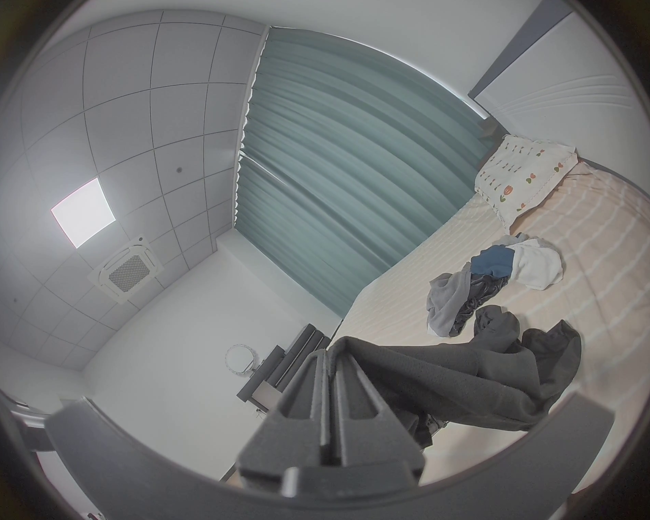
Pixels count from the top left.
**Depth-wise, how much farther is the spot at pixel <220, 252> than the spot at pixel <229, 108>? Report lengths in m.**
1.83m

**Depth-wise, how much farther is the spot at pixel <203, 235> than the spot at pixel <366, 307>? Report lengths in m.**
1.26m

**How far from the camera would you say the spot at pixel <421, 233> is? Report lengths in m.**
1.63m

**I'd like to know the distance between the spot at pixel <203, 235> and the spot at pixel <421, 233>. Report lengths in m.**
3.32m

